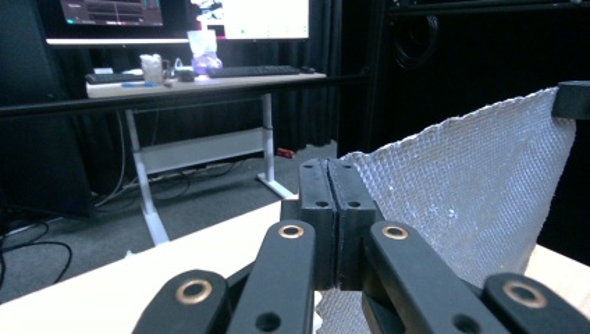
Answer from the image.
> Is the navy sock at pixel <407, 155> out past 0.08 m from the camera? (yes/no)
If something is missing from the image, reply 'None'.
None
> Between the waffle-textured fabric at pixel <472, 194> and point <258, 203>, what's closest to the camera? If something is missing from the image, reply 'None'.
The waffle-textured fabric at pixel <472, 194>.
